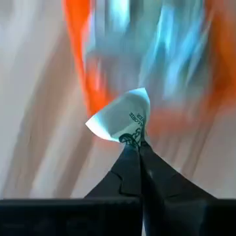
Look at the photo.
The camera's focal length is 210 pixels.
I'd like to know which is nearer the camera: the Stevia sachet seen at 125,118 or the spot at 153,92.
the Stevia sachet seen at 125,118
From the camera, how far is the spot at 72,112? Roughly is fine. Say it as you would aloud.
twenty-two centimetres
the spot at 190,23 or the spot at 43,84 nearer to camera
the spot at 190,23
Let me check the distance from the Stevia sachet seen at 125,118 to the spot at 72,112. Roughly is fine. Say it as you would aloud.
twelve centimetres
